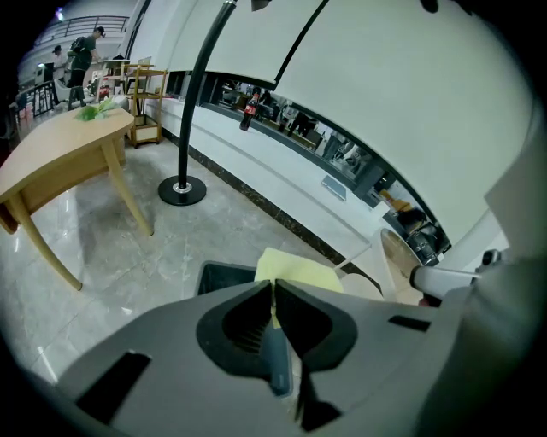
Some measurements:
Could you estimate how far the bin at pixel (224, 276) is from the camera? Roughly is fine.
approx. 26 centimeters
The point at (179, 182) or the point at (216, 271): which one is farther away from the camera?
the point at (179, 182)
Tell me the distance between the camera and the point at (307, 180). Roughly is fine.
approx. 64 centimeters
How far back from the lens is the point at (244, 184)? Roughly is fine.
approx. 85 centimeters
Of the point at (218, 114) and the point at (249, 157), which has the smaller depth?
the point at (249, 157)
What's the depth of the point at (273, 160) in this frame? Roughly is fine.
approx. 68 centimeters
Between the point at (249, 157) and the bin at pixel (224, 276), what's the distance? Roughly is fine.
approx. 69 centimeters
